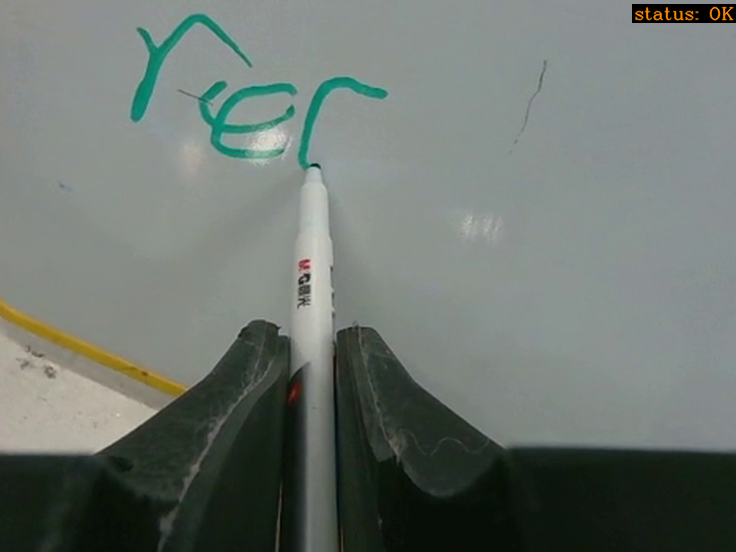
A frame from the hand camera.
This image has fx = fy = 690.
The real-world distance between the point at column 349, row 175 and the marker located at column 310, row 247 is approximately 4 cm.
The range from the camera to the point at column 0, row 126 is 20 cm.
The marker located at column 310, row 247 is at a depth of 16 cm.
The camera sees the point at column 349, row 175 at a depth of 19 cm.
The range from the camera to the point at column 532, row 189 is 18 cm.
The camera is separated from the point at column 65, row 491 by 3 cm.
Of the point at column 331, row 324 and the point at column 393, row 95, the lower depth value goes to the point at column 331, row 324.
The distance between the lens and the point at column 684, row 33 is 16 cm.
